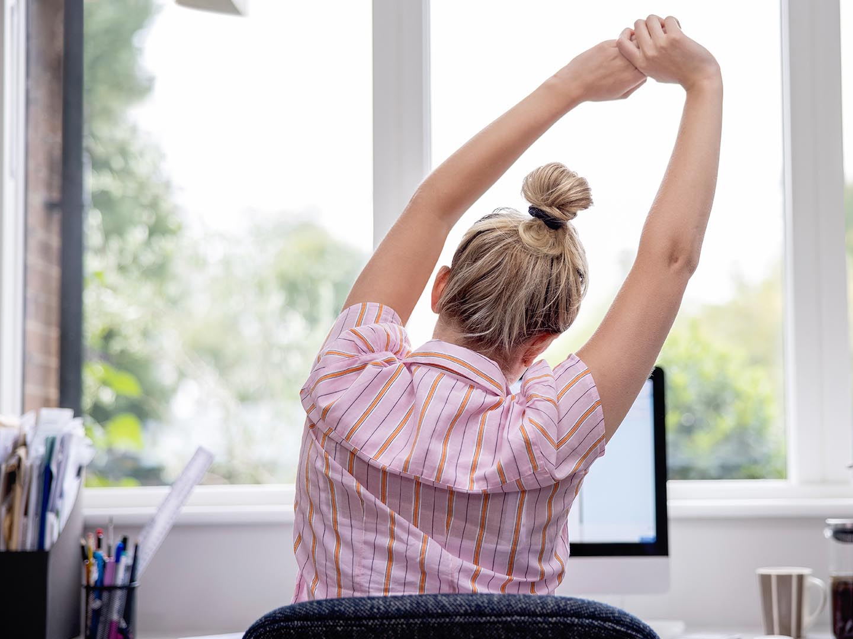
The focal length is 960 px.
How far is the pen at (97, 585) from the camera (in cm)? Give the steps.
Edges: (96, 550), (96, 638)
Physical size across the line of sight ≈ 15.0 cm
Apparent size = 638 − 550 = 88 px
Depth = focal length × physical size ÷ apparent size = 960 × 15.0 ÷ 88 = 163.6 cm
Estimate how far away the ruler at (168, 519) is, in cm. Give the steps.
Edges: (211, 452), (135, 577)
Physical size across the line of sight ≈ 25.5 cm
Apparent size = √((211 − 135)² + (577 − 452)²) = 146 px
Depth = focal length × physical size ÷ apparent size = 960 × 25.5 ÷ 146 = 167.7 cm
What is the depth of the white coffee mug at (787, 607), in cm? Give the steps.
Edges: (793, 567), (793, 638)
Physical size across the line of sight ≈ 12.7 cm
Apparent size = 638 − 567 = 71 px
Depth = focal length × physical size ÷ apparent size = 960 × 12.7 ÷ 71 = 171.7 cm
